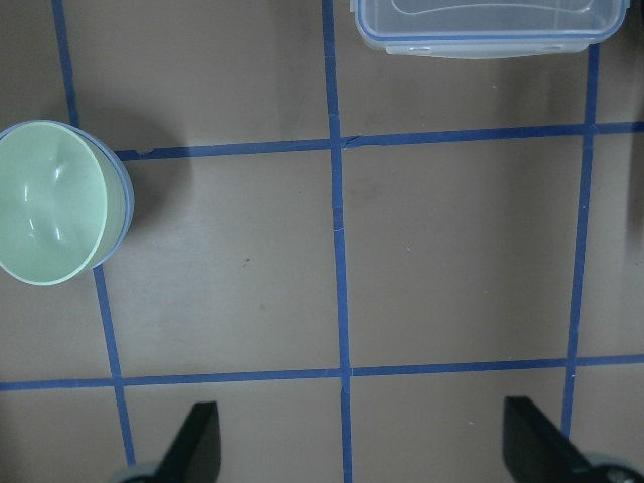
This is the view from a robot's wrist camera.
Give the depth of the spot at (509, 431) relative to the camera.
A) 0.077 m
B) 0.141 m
B
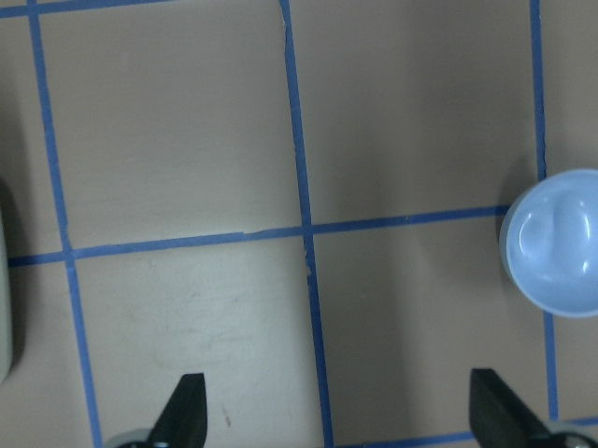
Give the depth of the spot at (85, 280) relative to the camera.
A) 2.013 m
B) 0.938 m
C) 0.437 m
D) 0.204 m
C
